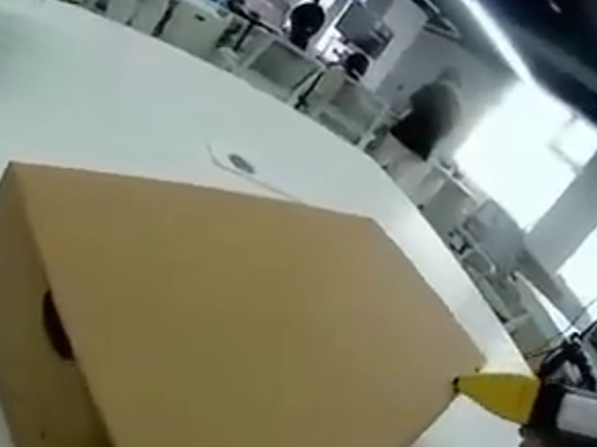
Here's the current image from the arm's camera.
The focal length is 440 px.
The distance between the lens and the spot at (72, 236) is 12 cm.
The distance between the lens and the spot at (228, 25) is 285 cm.
From the look of it, the spot at (17, 210) is 12 cm from the camera.
Of the spot at (468, 327) and the spot at (40, 46), the one sitting further away is the spot at (468, 327).
The camera depth at the spot at (460, 181) is 484 cm.
The distance between the lens and the spot at (567, 218) is 402 cm.
